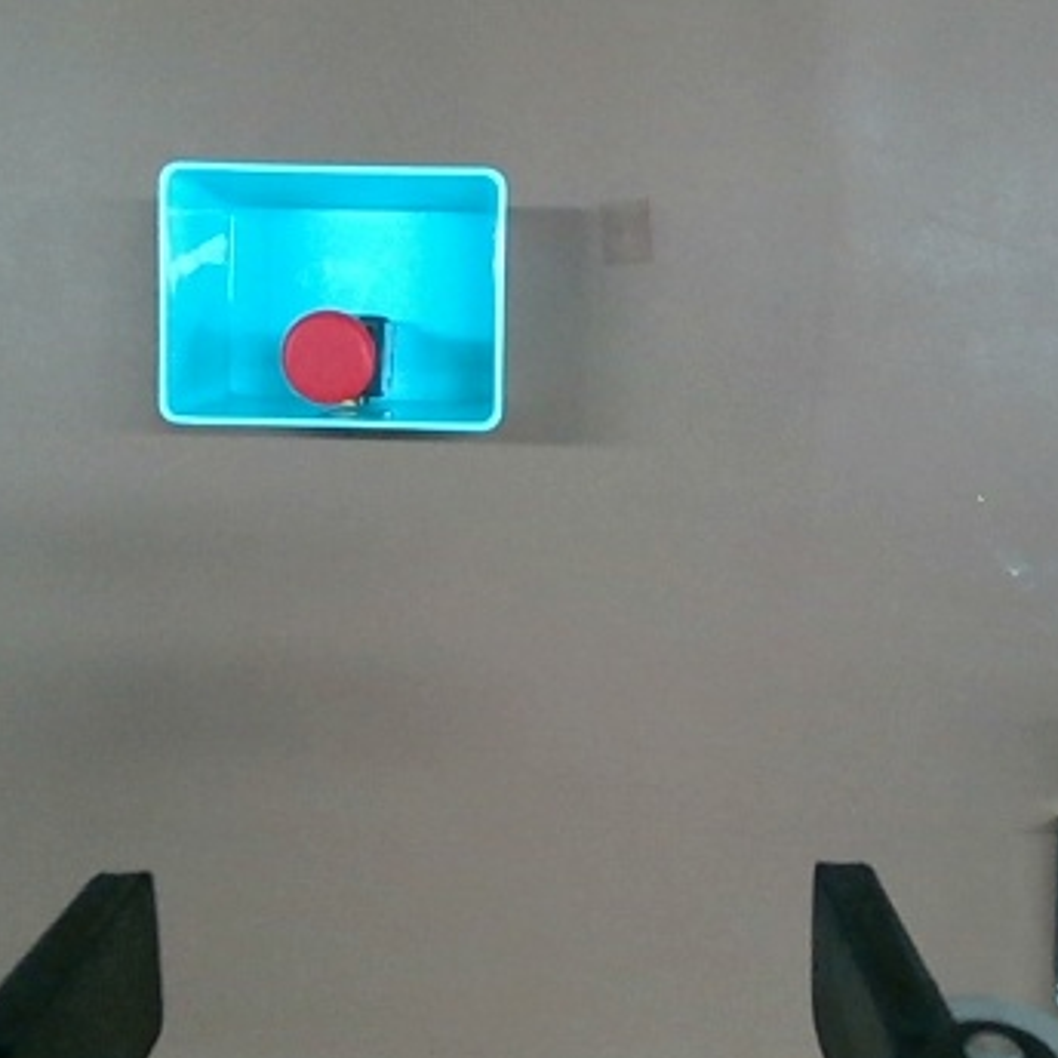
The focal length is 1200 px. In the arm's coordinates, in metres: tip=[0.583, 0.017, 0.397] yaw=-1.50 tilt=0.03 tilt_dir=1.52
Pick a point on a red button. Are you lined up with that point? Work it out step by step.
Red button: at (327, 349)
Spot straight below the gripper: (568, 511)
Offset right in the picture: about -0.096 m
Offset up in the picture: about 0.079 m
Picture right, in the arm's axes = (cos(yaw), sin(yaw)) = (cos(-1.50), sin(-1.50)) = (0.071, -0.997)
Picture up, in the arm's axes = (-sin(yaw), cos(yaw)) = (0.997, 0.071)
Move = offset right * picture right + offset up * picture up = -0.096 * (0.071, -0.997) + 0.079 * (0.997, 0.071) = (0.072, 0.101) m
Target = tip + move = (0.583, 0.017) + (0.072, 0.101) = (0.655, 0.118) m
Length of the move = sqrt(0.072^2 + 0.101^2) = 0.124 m
Lined up (within 0.02 m)? 0.124 >= 0.02, so no
